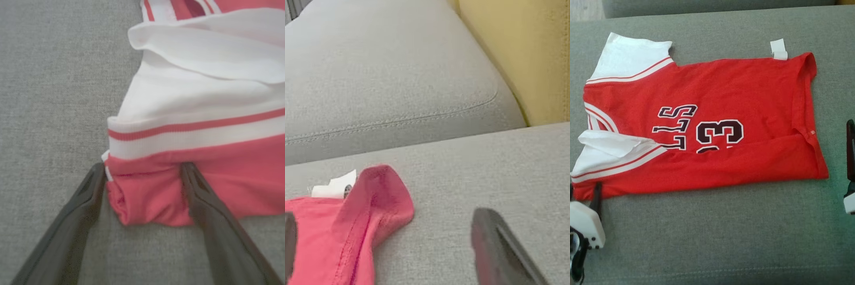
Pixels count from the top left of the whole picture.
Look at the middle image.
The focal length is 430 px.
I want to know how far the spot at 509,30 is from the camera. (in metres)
0.697 metres.

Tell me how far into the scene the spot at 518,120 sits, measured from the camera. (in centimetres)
62.8 centimetres.

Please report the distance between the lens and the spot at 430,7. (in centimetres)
117.2 centimetres.

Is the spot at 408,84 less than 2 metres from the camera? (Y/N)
Y.

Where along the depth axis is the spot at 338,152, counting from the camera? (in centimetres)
58.7 centimetres.

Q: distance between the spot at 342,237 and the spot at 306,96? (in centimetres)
44.3 centimetres.

